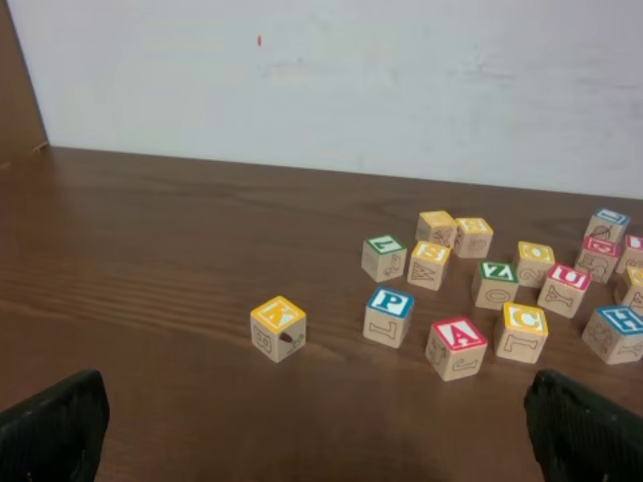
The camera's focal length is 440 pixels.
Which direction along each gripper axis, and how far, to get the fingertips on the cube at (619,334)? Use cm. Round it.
right by 22, down by 12, forward by 18
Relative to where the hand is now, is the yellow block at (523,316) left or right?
right
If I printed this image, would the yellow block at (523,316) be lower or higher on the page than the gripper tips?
Higher.
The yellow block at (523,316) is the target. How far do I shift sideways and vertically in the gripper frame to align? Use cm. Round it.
right by 16, down by 12
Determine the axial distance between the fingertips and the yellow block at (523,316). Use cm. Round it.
19
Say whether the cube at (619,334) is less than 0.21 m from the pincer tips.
No.
